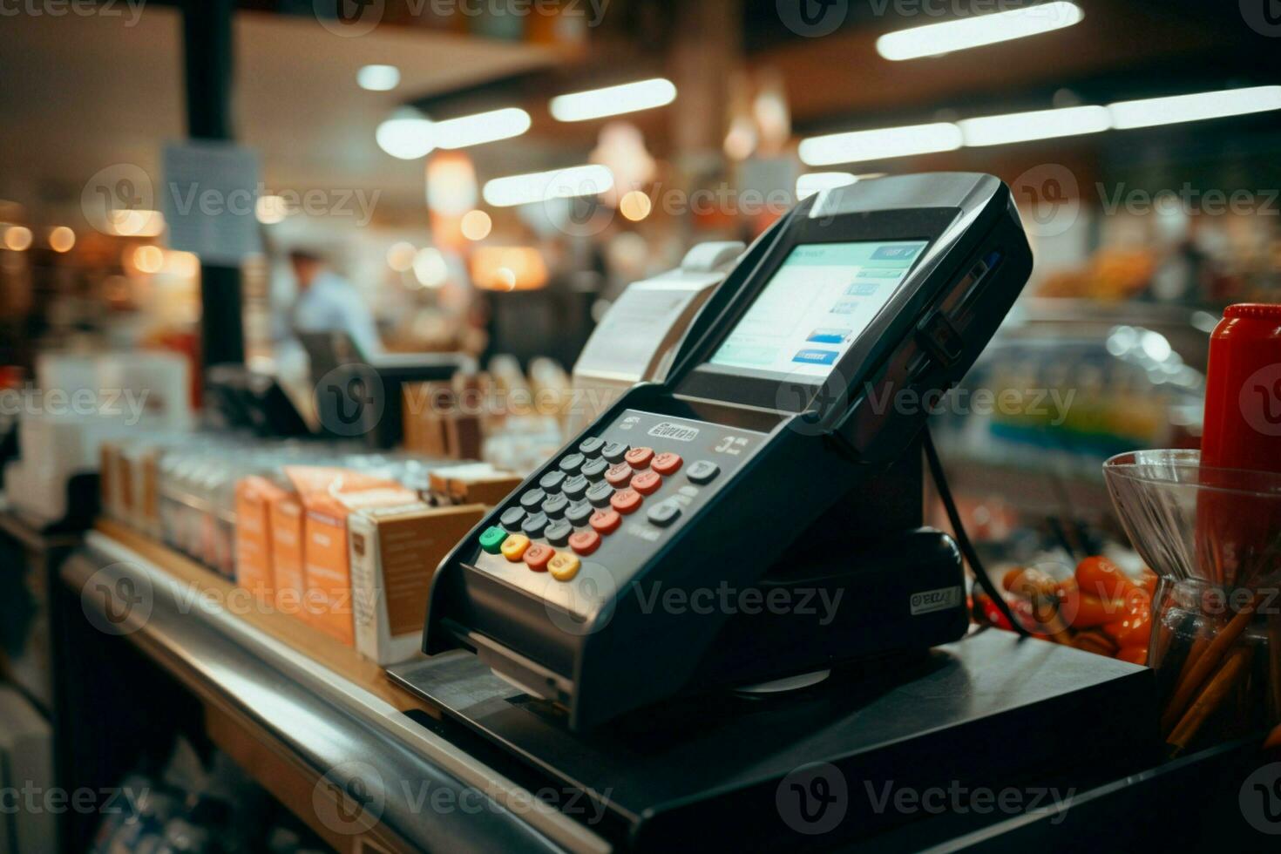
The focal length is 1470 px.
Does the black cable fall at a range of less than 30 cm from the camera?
No.
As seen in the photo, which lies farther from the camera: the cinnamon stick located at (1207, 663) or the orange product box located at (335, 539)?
The orange product box is further away.
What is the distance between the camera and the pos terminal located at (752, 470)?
Maybe 51 cm.
